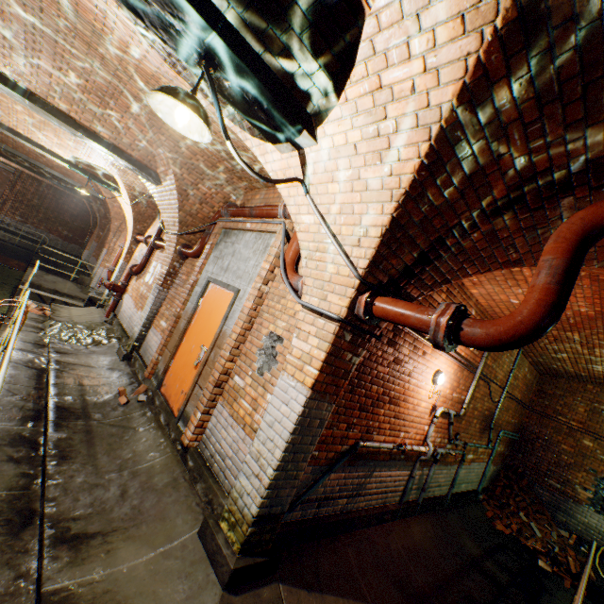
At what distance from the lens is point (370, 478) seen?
14.4 ft

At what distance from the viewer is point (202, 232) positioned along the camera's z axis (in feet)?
22.4

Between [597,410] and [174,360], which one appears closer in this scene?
[174,360]

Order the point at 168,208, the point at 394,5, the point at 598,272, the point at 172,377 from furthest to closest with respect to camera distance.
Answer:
the point at 168,208
the point at 172,377
the point at 598,272
the point at 394,5

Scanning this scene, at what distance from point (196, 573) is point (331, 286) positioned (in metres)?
2.91

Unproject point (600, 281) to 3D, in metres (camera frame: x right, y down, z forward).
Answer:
(3.64, -0.25, 3.68)

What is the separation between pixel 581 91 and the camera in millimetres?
1676

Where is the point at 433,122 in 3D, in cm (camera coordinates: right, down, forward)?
(82, -112, 188)

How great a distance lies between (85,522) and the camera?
9.82 feet

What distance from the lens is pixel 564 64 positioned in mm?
1571

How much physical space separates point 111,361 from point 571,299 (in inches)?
336

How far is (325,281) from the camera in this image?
303cm

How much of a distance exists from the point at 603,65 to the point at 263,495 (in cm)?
380

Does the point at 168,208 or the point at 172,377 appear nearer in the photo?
the point at 172,377

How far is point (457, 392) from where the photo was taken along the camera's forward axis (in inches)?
226

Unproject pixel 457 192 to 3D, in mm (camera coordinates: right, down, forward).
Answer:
(1185, -832, 2305)

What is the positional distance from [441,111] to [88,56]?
4506mm

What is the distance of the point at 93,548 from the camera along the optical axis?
109 inches

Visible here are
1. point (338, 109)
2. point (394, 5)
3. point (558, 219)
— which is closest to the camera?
point (394, 5)

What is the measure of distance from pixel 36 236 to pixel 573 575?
2941 cm

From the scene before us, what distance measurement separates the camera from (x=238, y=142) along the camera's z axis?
417 centimetres

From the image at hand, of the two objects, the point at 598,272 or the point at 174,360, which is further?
the point at 174,360

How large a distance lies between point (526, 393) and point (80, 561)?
11028 millimetres
